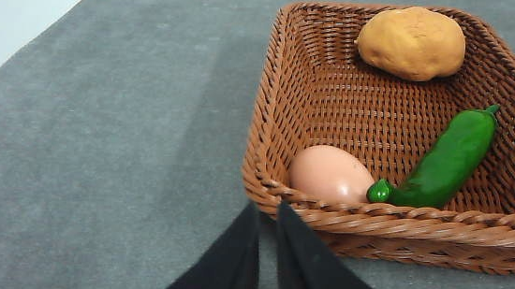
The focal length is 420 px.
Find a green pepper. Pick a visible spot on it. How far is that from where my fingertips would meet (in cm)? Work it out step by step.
Where the fingertips would meet: pixel (271, 214), depth: about 12.3 cm
Green pepper: pixel (443, 170), depth: about 26.0 cm
Ahead = object depth - fingertip depth = 26.0 - 12.3 = 13.7 cm
Right of the fingertips: about 10.6 cm
Down from the fingertips: about 0.6 cm
Total distance = sqrt(ahead^2 + right^2 + down^2) = sqrt(13.7^2 + 10.6^2 + 0.6^2) = 17.3 cm
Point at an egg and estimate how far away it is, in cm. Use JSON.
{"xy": [324, 172], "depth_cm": 24.2}
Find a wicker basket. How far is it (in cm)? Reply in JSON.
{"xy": [320, 95], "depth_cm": 38.3}
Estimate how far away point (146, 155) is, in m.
0.32
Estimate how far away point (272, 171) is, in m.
0.24
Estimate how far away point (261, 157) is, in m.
0.23
